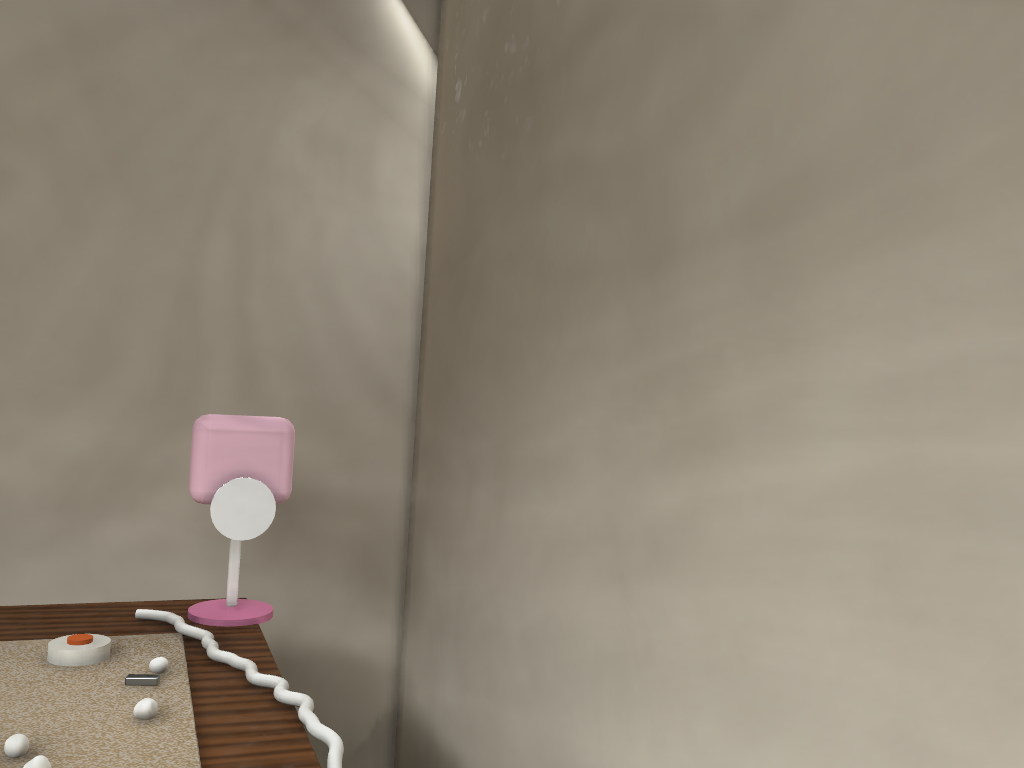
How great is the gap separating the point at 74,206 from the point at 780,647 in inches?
73.60

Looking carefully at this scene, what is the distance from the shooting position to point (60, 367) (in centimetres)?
208.8

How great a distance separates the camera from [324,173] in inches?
91.21

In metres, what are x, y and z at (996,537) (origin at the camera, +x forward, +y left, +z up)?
(0.773, -0.425, -0.135)

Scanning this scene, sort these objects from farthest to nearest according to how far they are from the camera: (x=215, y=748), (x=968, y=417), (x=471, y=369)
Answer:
1. (x=471, y=369)
2. (x=215, y=748)
3. (x=968, y=417)

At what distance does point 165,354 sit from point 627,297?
1.302m

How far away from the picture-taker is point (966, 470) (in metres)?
0.805

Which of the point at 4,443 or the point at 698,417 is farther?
the point at 4,443

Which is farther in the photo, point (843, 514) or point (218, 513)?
point (218, 513)

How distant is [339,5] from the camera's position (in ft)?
7.619

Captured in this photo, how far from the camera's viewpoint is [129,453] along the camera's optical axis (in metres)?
2.150

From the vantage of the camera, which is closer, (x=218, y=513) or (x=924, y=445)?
(x=924, y=445)

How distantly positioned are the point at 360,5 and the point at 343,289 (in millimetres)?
756

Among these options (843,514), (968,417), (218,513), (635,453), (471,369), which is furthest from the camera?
(471,369)

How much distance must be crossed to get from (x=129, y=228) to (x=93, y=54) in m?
0.415

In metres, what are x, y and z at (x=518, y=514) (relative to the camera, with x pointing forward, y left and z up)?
(1.739, -0.013, -0.257)

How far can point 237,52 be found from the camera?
2226mm

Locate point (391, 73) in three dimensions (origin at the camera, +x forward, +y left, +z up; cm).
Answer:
(238.0, 32.5, 83.8)

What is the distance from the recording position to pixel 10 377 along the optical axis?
204.9 centimetres

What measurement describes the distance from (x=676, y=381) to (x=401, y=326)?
128.2 cm

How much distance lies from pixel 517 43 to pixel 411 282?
749 mm

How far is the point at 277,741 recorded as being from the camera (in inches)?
48.38

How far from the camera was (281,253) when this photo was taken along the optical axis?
7.477ft
